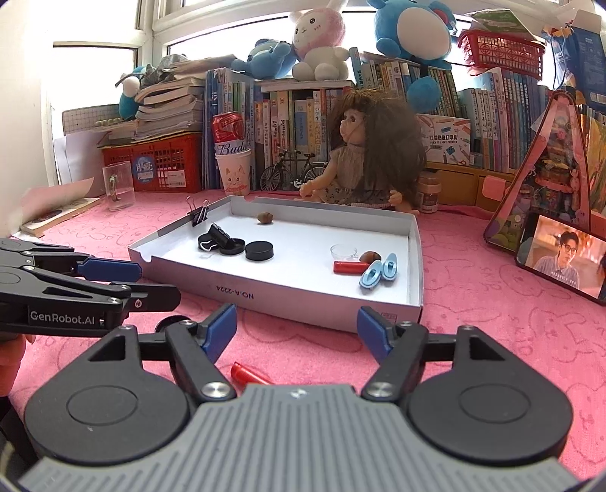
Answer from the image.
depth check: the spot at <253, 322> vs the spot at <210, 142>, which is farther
The spot at <210, 142>
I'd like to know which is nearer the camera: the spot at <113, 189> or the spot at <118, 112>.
The spot at <113, 189>
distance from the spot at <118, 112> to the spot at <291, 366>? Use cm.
Around 95.7 cm
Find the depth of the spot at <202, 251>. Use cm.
Around 34.8 cm
